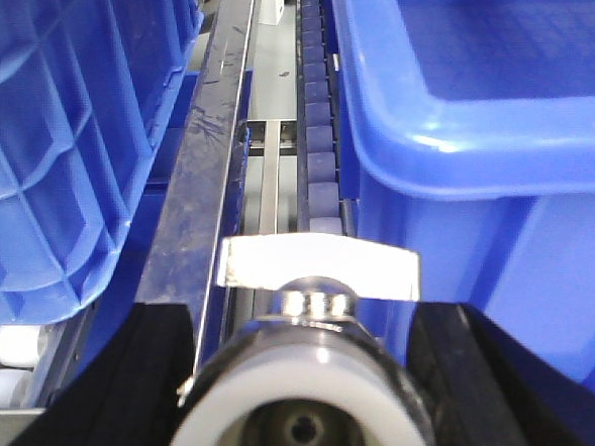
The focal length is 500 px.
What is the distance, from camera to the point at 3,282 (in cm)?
25.6

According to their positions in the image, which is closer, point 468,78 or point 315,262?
point 315,262

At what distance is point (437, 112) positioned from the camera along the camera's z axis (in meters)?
0.123

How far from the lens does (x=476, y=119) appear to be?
0.397ft

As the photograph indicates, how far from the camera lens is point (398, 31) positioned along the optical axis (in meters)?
0.150

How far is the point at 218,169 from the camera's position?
0.349m

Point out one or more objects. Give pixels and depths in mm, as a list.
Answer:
- blue box (482,129): 119 mm
- steel rail (204,170): 348 mm

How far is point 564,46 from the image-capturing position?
0.465 m

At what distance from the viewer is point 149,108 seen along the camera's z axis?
0.390m

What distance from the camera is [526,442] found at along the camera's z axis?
0.237ft

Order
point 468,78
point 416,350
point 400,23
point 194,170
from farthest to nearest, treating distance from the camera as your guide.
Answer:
point 468,78, point 194,170, point 400,23, point 416,350

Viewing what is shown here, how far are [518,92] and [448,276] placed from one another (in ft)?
0.994

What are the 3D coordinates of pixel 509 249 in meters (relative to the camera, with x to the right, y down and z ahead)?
(0.070, 0.009, 0.164)

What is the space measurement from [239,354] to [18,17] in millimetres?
188

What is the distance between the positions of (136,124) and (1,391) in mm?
179

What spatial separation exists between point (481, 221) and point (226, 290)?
15.4cm

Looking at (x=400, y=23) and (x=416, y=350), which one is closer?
(x=416, y=350)

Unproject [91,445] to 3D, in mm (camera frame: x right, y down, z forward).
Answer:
(-28, 30, 70)
